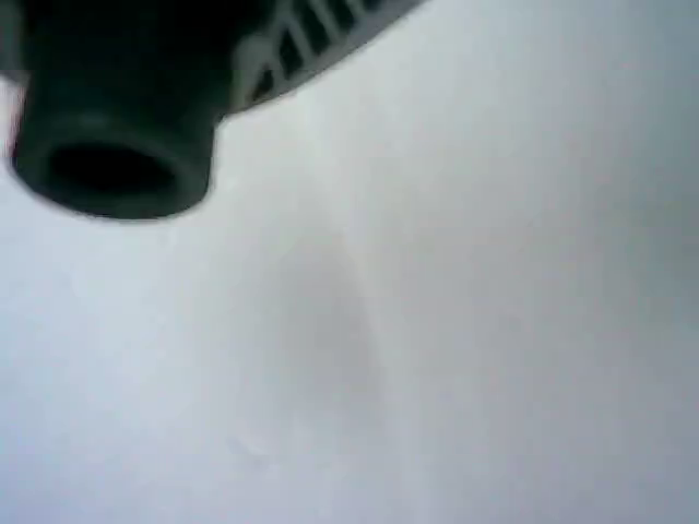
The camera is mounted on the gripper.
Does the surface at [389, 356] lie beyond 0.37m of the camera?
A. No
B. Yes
A
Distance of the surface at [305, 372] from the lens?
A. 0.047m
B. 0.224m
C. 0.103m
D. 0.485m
B
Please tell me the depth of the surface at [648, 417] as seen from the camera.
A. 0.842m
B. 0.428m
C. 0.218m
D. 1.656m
C
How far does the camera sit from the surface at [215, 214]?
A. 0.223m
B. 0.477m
A
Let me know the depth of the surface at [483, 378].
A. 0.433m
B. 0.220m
B
